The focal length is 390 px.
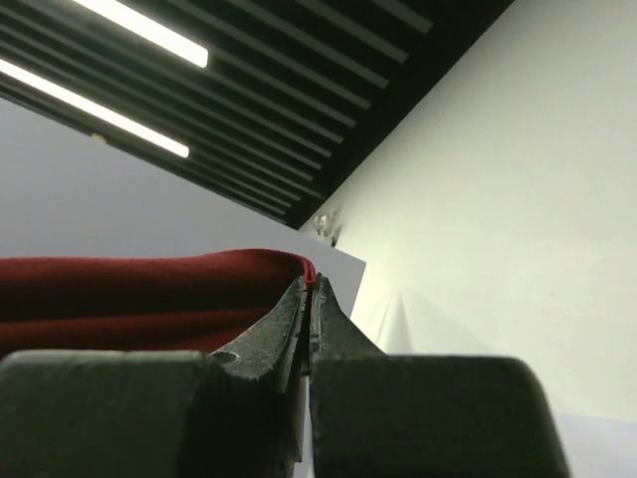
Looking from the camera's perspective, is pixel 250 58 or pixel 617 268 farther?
pixel 250 58

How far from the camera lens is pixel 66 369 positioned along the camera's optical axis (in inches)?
1.32

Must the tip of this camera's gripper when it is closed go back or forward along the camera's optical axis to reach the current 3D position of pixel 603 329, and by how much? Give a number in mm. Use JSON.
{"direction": "forward", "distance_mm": 219}

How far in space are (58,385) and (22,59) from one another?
2.540m

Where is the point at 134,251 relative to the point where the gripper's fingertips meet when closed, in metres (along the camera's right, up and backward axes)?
(-0.363, -0.010, -0.601)

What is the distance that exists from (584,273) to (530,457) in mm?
465

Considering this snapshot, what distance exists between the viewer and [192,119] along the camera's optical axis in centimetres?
185.7

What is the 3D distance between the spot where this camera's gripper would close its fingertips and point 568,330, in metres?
0.368

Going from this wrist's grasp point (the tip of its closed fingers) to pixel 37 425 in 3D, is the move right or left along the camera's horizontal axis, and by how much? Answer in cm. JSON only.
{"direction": "left", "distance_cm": 1.7}

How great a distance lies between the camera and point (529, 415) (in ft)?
0.101

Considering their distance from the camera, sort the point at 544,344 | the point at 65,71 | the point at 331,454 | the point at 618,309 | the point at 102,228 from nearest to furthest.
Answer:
the point at 331,454
the point at 618,309
the point at 544,344
the point at 102,228
the point at 65,71

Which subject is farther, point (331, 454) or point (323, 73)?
point (323, 73)

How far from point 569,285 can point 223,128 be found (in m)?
1.689

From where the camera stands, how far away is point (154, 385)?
32mm

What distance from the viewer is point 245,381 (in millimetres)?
44

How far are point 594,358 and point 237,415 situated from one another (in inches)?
16.70

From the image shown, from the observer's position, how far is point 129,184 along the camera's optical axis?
788 millimetres

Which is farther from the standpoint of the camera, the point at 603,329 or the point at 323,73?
the point at 323,73

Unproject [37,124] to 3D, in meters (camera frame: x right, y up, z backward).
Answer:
(-0.572, 0.222, -0.766)

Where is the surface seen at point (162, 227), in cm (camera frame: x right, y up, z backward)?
(-32.6, 1.9, -77.9)

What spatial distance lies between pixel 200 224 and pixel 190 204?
48mm

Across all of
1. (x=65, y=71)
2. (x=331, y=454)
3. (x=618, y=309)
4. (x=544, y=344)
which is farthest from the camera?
(x=65, y=71)

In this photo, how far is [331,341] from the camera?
85mm

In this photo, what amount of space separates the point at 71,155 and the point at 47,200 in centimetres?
10.2

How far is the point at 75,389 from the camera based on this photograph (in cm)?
3.2

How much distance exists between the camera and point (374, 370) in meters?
0.033

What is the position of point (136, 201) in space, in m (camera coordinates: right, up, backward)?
(-0.380, 0.071, -0.782)
